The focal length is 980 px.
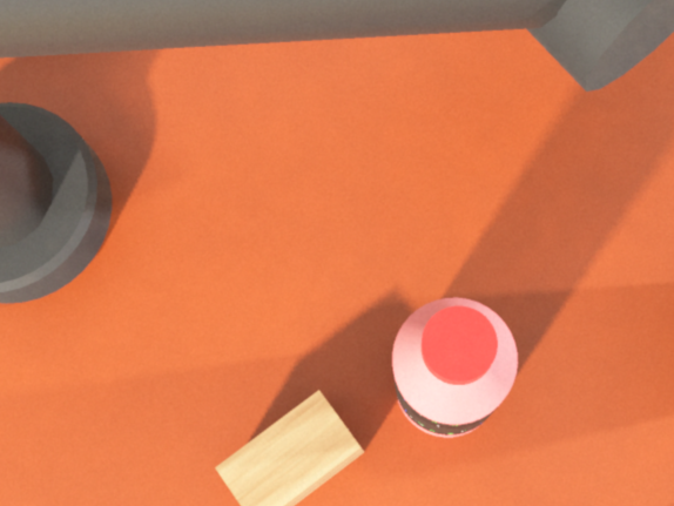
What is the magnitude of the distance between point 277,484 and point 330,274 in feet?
0.400

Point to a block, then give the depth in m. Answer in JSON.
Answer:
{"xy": [289, 460], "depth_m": 0.473}

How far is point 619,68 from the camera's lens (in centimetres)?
43.1

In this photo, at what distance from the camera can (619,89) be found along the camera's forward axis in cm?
55.3

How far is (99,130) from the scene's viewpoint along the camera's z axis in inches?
22.40

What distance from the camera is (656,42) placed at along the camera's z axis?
440 mm

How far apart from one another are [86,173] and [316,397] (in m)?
0.173

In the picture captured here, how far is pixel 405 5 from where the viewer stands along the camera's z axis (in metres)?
0.356

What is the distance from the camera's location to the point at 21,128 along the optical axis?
21.03 inches

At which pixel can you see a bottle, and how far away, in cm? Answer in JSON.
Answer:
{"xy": [452, 365], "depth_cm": 38.5}

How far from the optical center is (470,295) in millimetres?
529

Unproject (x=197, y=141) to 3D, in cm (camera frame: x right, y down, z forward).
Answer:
(-8.0, -6.4, 56.3)

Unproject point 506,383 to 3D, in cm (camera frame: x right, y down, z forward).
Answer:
(7.2, 5.5, 41.8)

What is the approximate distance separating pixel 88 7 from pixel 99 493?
0.981ft

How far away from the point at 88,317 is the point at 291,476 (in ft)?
0.498

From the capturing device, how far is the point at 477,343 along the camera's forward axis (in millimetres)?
386
